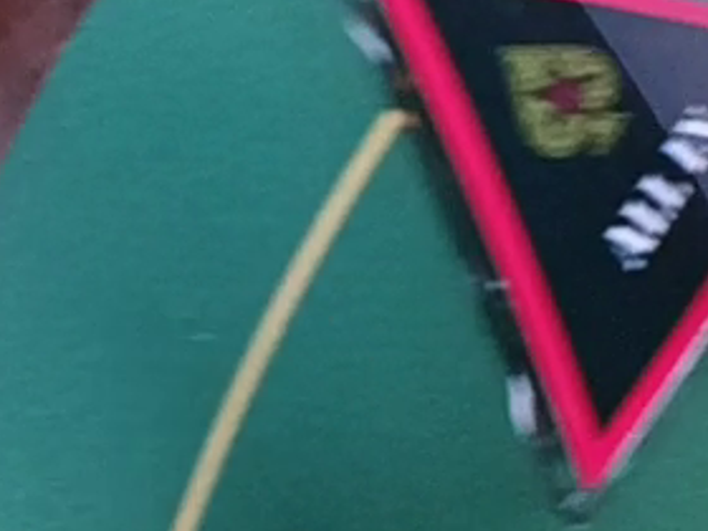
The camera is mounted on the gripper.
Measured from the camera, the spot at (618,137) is 3.4 inches away.
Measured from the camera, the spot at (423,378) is 3.7 inches away.
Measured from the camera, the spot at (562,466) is 3.5 inches away.
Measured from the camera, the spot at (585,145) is 3.4 inches away.
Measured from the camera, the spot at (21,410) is 3.6 inches away.
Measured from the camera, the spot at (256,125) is 3.7 inches away.
